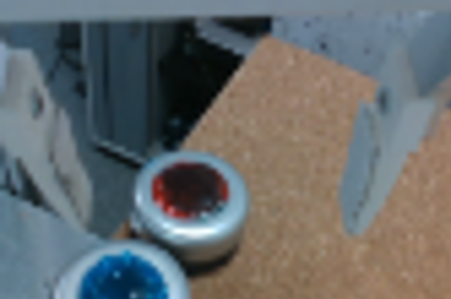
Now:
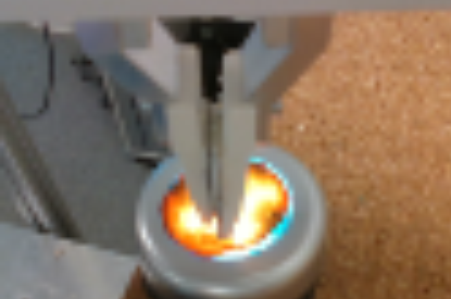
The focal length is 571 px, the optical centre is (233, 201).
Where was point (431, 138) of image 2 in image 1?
[324, 180]
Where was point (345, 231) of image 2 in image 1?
[257, 224]
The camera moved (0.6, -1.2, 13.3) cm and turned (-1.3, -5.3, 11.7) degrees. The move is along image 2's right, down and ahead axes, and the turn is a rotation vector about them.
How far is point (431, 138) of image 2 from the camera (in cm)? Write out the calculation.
In image 1: (324, 180)
Lens distortion: small
Without the rotation = (324, 180) rotated by (1.3, 5.3, -11.7) degrees = (371, 143)
Parallax in x = 371 − 431 = -60 px
Pixels from centre = 371 − 233 = 138 px
Depth = (focal length × move right − pixels from centre × move ahead) / parallax = (571 × 0.6 − 138 × 13.3) / (-60) = (342.6 − 1835.4) / (-60) = -1492.8 / (-60) = 24.9 cm
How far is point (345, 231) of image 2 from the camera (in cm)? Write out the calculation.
In image 1: (257, 224)
Lens distortion: small
Without the rotation = (257, 224) rotated by (1.3, 5.3, -11.7) degrees = (313, 200)
Parallax in x = 313 − 345 = -32 px
Pixels from centre = 313 − 233 = 80 px
Depth = (focal length × move right − pixels from centre × move ahead) / parallax = (571 × 0.6 − 80 × 13.3) / (-32) = (342.6 − 1064) / (-32) = -721.4 / (-32) = 22.5 cm
